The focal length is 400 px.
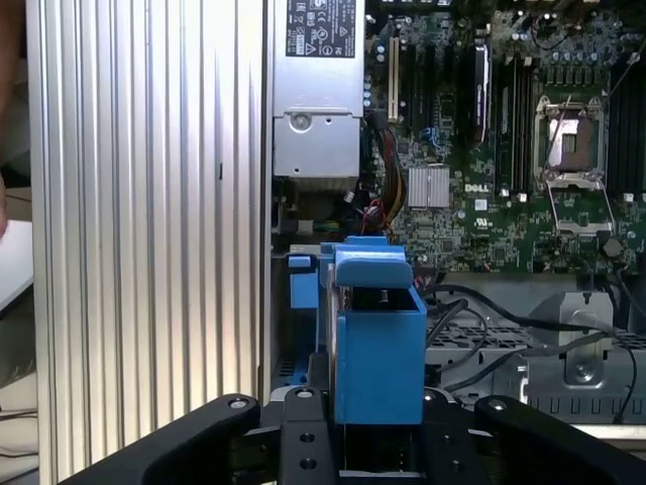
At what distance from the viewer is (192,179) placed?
0.460 metres

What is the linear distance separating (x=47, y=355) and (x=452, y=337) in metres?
0.457

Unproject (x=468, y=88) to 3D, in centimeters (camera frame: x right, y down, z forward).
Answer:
(14.1, -15.3, 38.2)

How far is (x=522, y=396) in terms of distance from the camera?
301mm

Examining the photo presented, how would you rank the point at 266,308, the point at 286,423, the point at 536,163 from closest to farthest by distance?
the point at 286,423
the point at 266,308
the point at 536,163

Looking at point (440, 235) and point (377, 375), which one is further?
point (440, 235)

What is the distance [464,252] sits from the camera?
1.434 feet

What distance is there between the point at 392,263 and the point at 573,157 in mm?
430

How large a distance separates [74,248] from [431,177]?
41.3 cm

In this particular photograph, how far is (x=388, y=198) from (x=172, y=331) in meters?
0.291

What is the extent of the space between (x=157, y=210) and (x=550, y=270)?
447 mm

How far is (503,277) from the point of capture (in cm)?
45.2

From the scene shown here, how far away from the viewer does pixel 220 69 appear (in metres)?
0.456

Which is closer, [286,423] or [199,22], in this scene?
[286,423]

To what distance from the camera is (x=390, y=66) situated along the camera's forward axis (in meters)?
0.418

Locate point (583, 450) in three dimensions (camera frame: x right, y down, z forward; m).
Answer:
(0.060, 0.047, 0.091)

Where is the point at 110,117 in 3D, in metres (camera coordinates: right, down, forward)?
(-0.243, -0.149, 0.455)

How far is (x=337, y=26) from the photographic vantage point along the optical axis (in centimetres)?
28.7

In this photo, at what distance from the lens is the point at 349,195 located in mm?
422

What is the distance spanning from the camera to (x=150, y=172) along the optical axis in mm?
458

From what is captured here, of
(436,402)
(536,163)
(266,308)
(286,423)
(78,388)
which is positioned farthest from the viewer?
(78,388)

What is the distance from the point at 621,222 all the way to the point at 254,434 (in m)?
0.483

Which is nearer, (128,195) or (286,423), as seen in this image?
(286,423)
